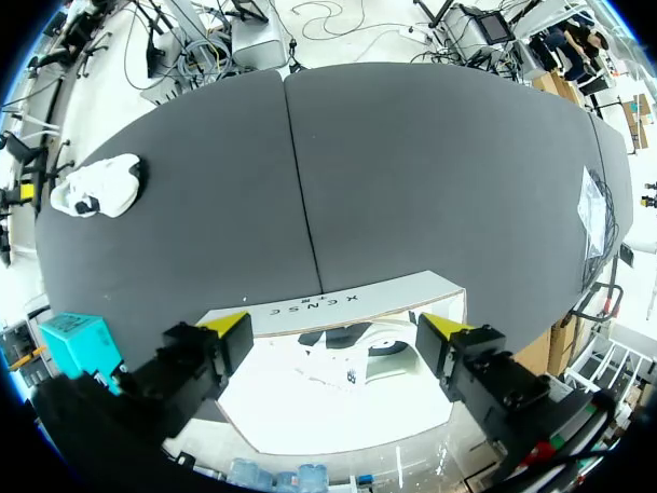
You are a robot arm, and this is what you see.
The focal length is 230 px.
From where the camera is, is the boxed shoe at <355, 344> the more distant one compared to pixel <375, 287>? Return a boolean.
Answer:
False
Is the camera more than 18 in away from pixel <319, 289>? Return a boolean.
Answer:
False
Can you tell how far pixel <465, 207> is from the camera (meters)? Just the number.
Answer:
0.334
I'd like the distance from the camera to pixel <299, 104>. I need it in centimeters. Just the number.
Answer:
30.1
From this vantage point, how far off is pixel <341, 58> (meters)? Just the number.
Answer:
0.961
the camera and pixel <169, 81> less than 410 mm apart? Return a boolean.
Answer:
False
